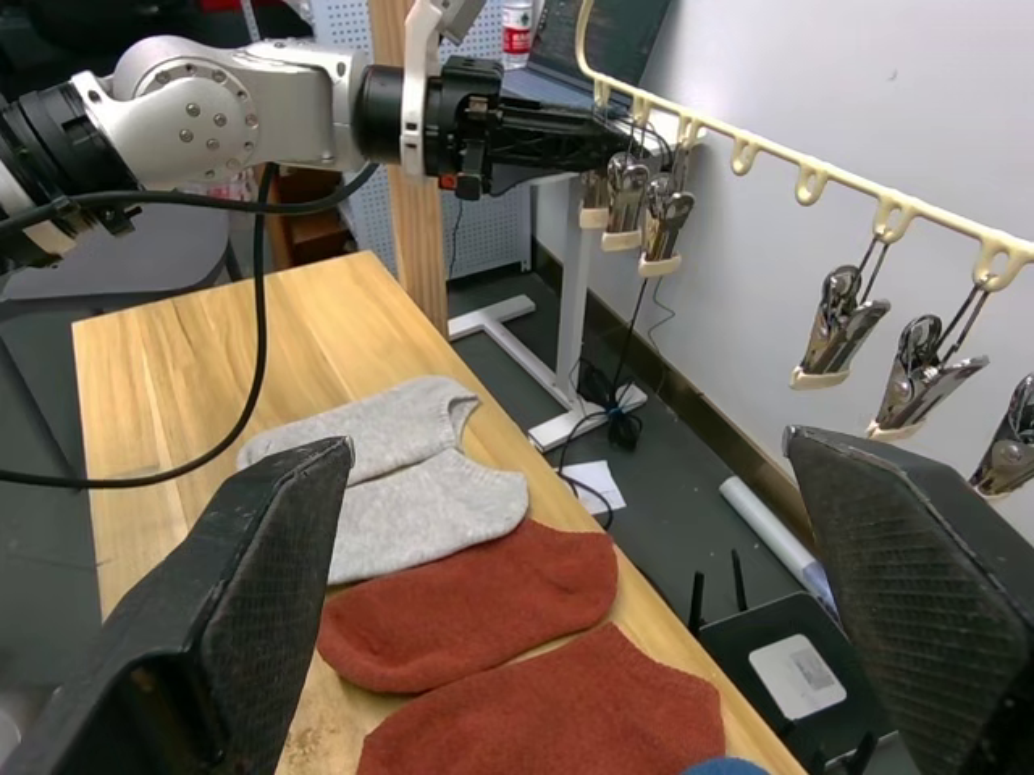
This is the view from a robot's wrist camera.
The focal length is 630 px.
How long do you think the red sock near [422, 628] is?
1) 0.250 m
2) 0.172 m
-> 2
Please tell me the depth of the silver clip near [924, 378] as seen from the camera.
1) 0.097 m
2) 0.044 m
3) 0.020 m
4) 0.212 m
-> 4
